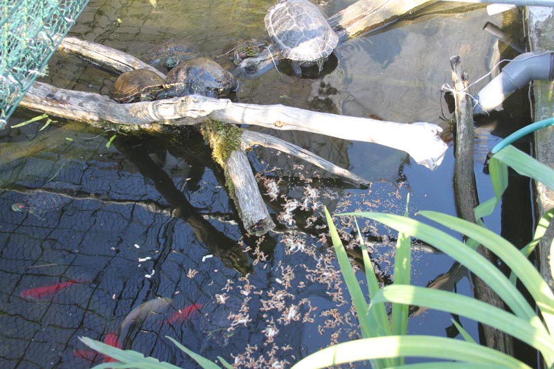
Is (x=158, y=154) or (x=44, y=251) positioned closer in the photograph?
(x=44, y=251)

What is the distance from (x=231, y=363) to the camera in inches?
106

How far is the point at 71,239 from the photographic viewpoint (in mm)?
3330

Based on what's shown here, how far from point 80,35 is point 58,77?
0.82 meters

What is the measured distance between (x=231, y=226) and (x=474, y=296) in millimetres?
1902

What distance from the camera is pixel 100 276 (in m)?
3.11

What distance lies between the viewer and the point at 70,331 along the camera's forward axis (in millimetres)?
2826

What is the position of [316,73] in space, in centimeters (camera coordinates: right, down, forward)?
(48, -135, 502)

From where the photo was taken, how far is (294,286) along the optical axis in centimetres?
304

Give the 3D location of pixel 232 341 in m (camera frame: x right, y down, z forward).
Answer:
(-0.30, 1.06, 2.77)

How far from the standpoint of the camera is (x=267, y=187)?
12.1ft

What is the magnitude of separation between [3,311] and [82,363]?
79 centimetres

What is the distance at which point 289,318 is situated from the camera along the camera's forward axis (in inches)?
113

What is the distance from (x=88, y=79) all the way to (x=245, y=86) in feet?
5.89

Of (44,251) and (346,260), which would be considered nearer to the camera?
(346,260)

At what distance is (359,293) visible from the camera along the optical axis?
188 cm

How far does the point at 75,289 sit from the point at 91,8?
4.15 m

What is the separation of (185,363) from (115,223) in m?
1.36

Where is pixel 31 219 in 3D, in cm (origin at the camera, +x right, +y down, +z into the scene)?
(-206, 30, 346)

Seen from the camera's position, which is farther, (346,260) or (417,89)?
(417,89)

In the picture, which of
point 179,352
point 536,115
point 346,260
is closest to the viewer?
point 346,260

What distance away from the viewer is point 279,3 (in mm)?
5238

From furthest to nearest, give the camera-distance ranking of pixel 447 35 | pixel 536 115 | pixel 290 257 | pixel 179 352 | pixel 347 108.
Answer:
pixel 447 35, pixel 347 108, pixel 536 115, pixel 290 257, pixel 179 352
